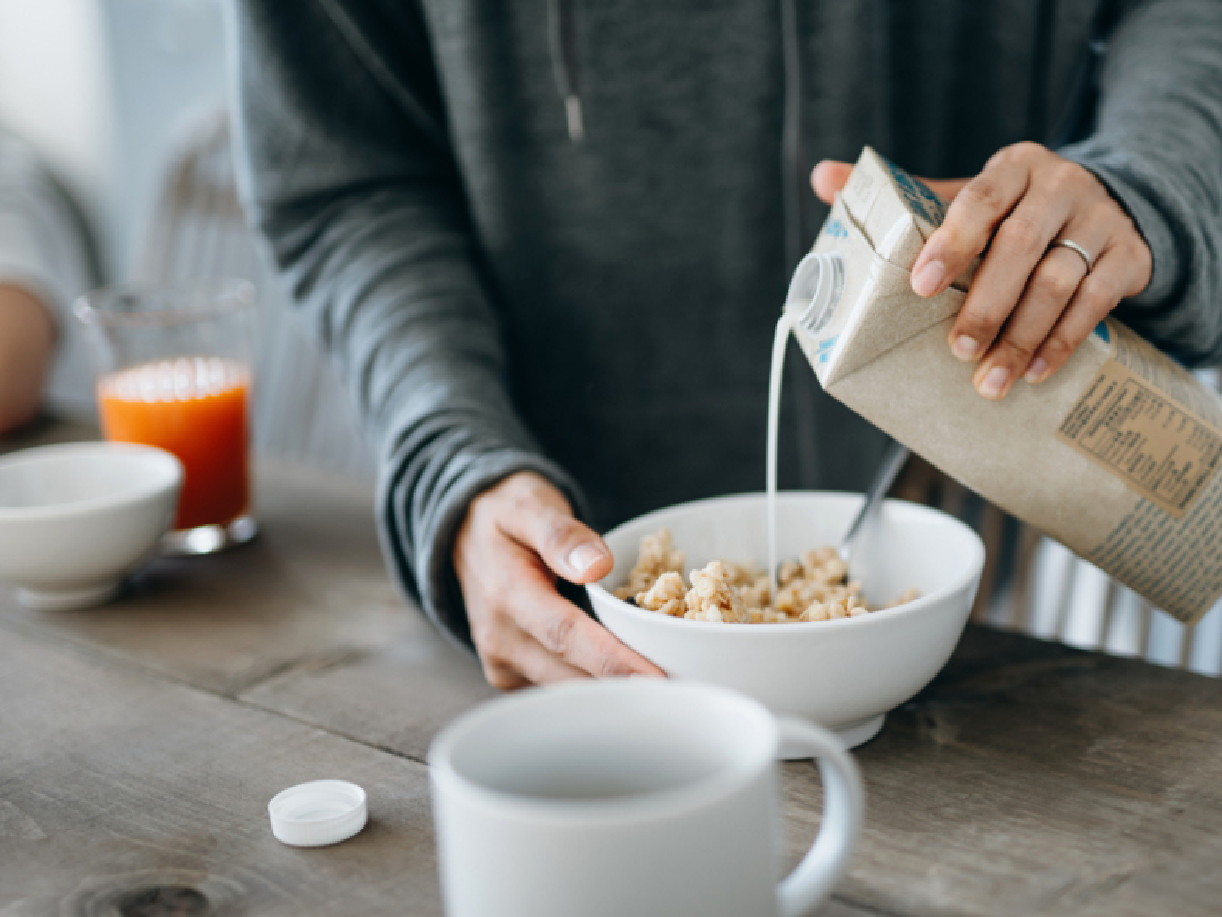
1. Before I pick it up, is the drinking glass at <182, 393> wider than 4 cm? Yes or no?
Yes.
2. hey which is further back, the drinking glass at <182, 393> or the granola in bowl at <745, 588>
The drinking glass.
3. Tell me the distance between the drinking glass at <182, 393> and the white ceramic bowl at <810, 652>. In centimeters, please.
46.0 cm.
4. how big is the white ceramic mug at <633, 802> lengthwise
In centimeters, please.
11.4 cm.
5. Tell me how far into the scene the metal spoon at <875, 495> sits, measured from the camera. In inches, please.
25.5 in.
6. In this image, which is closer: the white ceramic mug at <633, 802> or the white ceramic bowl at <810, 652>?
The white ceramic mug.
